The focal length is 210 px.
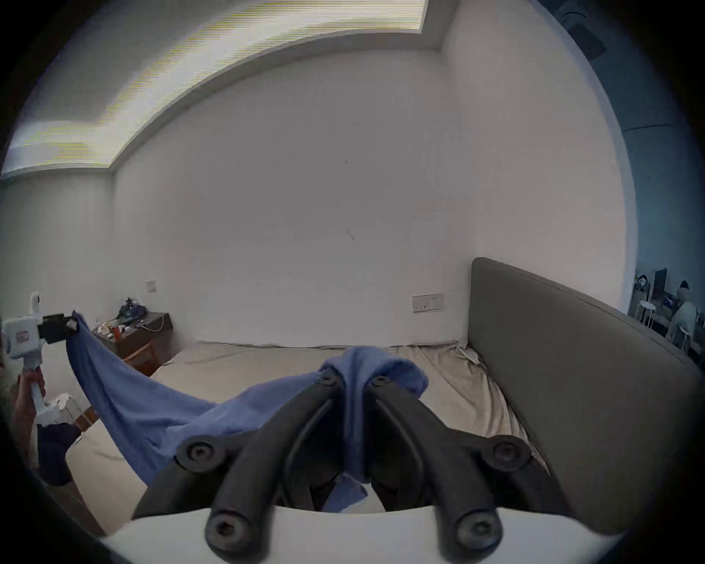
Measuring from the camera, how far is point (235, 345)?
128.2cm

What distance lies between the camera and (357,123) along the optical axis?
898mm

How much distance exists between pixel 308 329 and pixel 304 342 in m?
0.101

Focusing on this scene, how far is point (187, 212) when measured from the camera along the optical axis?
3.581 feet

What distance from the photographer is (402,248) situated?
1054 mm

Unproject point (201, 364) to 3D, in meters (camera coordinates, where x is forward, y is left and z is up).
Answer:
(1.042, 0.966, -0.522)

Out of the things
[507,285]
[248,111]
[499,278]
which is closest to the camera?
[507,285]

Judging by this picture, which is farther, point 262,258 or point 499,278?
point 262,258

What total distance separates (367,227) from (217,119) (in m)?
1.266

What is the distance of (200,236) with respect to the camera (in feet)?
3.700

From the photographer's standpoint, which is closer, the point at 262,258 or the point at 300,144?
the point at 300,144

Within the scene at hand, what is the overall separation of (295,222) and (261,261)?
31.0cm

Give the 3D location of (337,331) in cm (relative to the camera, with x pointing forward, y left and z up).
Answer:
(120.8, 8.5, -28.5)

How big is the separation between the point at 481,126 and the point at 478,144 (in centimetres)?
9.7

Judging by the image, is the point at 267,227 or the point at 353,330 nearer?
the point at 267,227

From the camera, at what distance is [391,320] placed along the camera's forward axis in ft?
3.814

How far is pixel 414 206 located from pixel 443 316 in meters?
0.633

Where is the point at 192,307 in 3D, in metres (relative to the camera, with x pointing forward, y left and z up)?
(1.275, 1.211, -0.185)

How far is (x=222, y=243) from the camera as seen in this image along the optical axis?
1.128m

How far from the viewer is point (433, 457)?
4.3cm

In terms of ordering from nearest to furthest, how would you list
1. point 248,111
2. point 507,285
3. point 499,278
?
point 507,285
point 499,278
point 248,111

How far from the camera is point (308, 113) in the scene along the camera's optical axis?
89.6cm

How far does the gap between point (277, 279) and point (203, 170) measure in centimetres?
91.3
